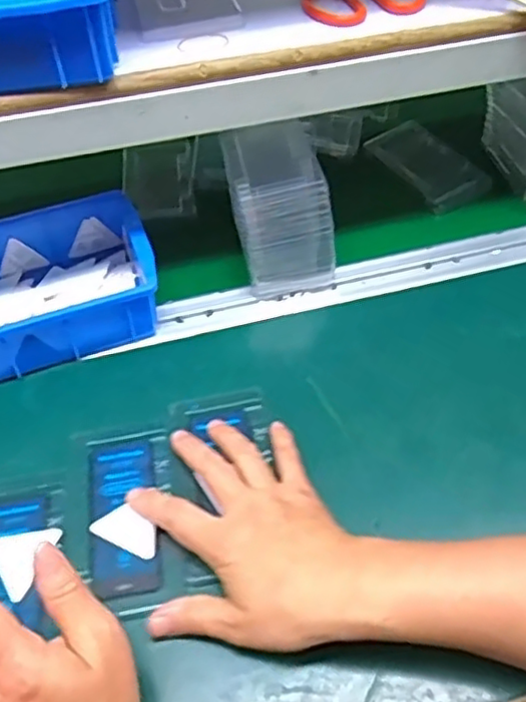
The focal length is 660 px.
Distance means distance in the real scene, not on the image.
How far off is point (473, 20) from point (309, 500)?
356mm

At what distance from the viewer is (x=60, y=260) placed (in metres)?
0.613

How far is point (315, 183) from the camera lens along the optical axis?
1.660ft

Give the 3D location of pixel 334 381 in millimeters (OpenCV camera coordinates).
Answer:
(56, 21, 531)

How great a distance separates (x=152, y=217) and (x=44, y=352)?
0.178 m

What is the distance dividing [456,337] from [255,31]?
0.296m

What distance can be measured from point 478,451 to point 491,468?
0.014 m

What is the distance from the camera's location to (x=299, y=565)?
1.339 feet

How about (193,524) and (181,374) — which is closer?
(193,524)

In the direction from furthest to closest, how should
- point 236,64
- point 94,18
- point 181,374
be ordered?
point 181,374 → point 236,64 → point 94,18

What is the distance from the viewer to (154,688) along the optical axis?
420mm

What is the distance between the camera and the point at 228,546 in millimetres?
425

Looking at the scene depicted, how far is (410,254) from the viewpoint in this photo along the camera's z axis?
60.9 centimetres

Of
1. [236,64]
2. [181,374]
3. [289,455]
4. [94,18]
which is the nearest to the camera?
[94,18]

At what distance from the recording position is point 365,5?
445 millimetres

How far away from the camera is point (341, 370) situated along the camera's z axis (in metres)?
0.536

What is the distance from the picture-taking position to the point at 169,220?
63.8 centimetres

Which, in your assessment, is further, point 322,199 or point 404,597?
point 322,199

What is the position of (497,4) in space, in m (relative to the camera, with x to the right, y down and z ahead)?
(0.172, -0.252, 0.444)

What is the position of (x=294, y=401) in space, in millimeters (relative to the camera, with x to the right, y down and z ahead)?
(24, 36, 527)

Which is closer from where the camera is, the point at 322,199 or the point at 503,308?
the point at 322,199

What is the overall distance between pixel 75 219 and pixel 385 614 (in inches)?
16.02

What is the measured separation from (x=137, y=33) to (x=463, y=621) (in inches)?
16.39
